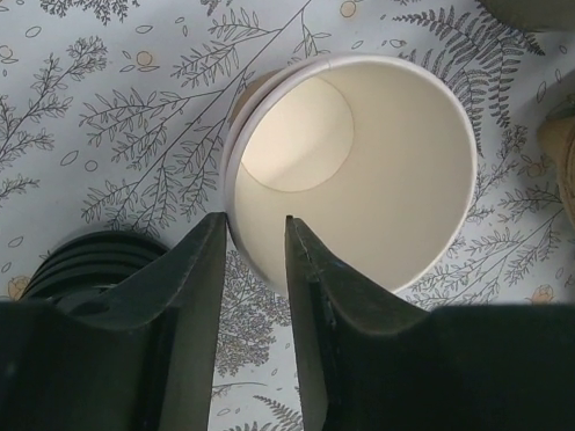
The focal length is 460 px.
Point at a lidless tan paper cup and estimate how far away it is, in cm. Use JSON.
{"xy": [354, 144], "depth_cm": 23.8}
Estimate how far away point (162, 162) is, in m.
0.243
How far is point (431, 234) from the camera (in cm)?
17.2
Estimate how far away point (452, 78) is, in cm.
25.7
